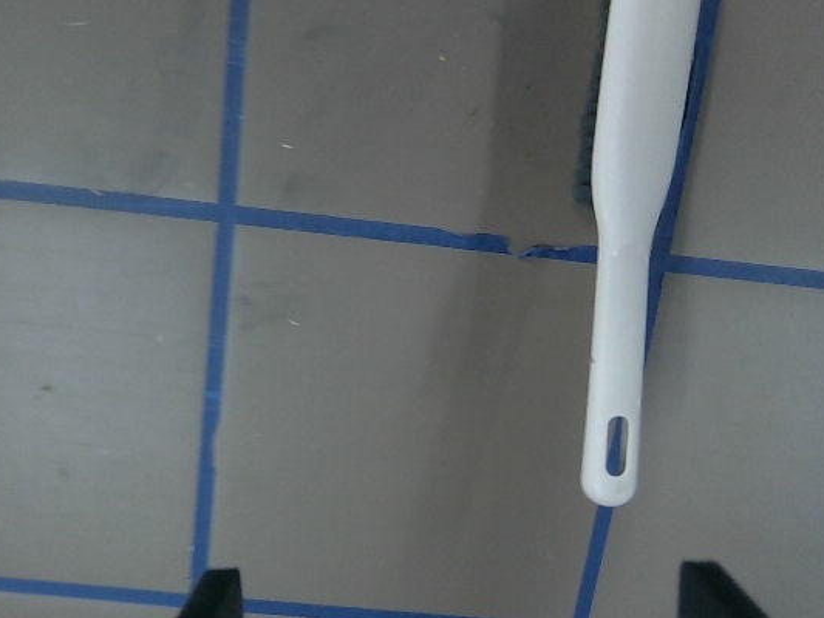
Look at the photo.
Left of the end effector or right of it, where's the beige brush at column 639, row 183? Right
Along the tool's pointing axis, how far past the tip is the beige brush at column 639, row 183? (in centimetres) 19.0 centimetres
